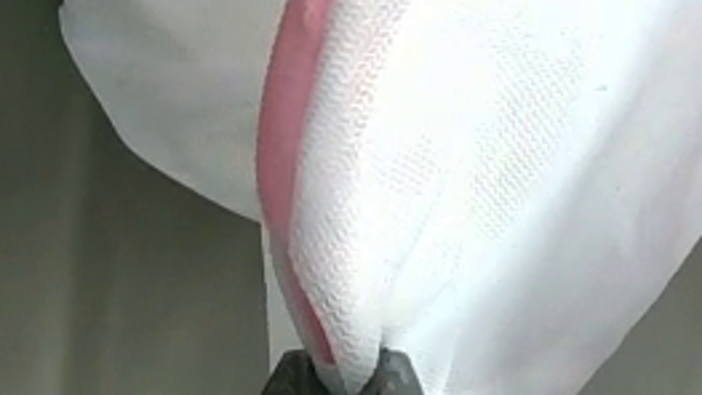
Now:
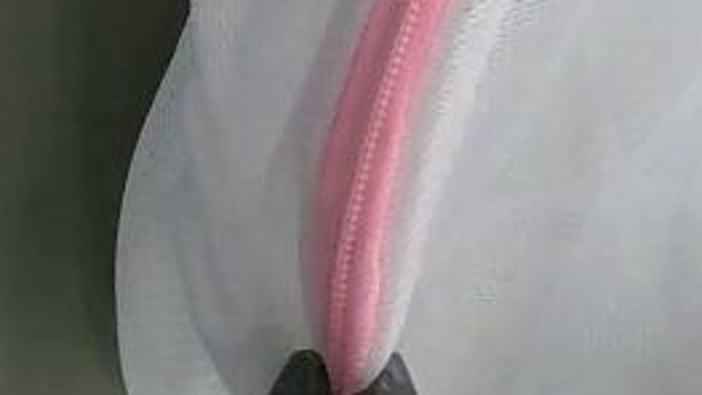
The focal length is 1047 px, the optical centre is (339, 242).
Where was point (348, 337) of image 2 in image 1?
moved
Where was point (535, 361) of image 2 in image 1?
out of view
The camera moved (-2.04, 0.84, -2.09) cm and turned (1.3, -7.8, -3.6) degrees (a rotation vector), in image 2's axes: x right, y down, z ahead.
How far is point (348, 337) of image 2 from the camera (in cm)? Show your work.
In image 1: it moved, so can't triangulate
Estimated depth: about 12.7 cm
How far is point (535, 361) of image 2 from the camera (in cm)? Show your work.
In image 1: out of view, so can't triangulate
Estimated depth: about 18.3 cm
